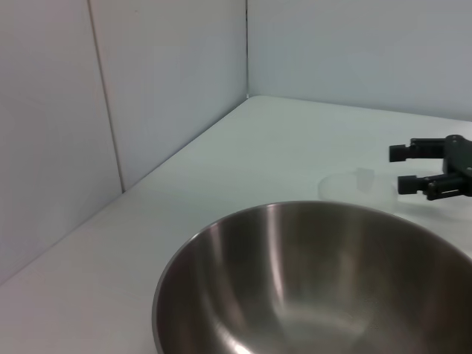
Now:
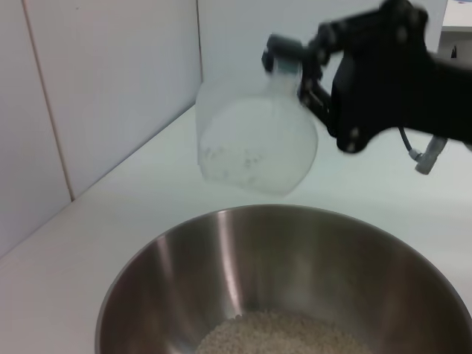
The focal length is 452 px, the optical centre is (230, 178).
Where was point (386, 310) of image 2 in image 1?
[429, 309]
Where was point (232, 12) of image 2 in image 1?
[281, 15]
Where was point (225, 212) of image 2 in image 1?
[274, 205]
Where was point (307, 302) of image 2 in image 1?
[350, 298]
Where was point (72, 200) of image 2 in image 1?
[123, 191]
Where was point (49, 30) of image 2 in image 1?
[112, 29]
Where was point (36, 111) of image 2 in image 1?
[97, 106]
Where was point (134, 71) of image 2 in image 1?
[185, 71]
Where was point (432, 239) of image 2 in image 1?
out of view
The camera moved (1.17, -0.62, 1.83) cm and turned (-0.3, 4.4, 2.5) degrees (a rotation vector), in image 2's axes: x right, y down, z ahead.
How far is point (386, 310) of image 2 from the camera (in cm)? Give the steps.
Match in image 1: (429, 309)
Lens distortion: small
With the camera's turn undone = (429, 309) rotated by (0.3, -4.4, -2.5) degrees = (394, 295)
Parallax in y = 295 − 310 = -15 px
Pixels from centre = 295 − 178 = 117 px
Depth = (focal length × move down − pixels from centre × move ahead) / parallax = (452 × (-0.62) − 117 × 1.83) / (-15) = (-280.24 − 214.11) / (-15) = -494.35 / (-15) = 33.0 cm
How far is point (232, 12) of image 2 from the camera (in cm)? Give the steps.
Match in image 1: (281, 15)
Lens distortion: small
With the camera's turn undone = (281, 15) rotated by (0.3, -4.4, -2.5) degrees = (239, 12)
Parallax in x = 239 − 232 = 7 px, too small to triangulate
Depth by eye ≈ 76.7 cm
